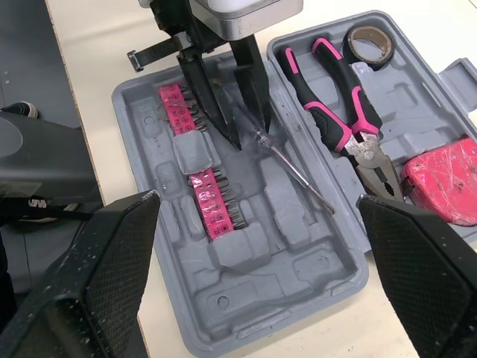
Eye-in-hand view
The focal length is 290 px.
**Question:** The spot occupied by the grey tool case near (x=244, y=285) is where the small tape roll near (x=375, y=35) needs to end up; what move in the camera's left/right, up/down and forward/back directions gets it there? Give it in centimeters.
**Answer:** left by 11.6, down by 19.4, back by 6.9

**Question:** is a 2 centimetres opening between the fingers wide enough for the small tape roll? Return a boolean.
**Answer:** False

